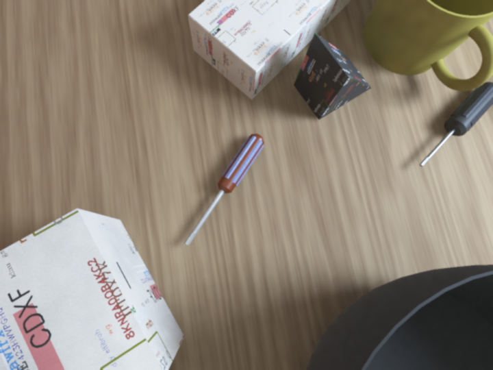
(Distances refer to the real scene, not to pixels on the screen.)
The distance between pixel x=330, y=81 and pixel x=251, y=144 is 8.0 centimeters.
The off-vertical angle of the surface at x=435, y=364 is 90 degrees.
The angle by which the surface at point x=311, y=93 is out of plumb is 0 degrees.
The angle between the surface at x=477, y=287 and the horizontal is 71 degrees.
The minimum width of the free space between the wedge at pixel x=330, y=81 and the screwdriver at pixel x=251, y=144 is 5.7 centimeters.
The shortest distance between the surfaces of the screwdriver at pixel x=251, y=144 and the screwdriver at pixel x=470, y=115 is 13.9 centimeters.
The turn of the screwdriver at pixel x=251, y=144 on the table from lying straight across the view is 57 degrees.
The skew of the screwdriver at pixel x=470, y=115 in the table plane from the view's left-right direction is 44 degrees.
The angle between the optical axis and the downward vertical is 12 degrees.
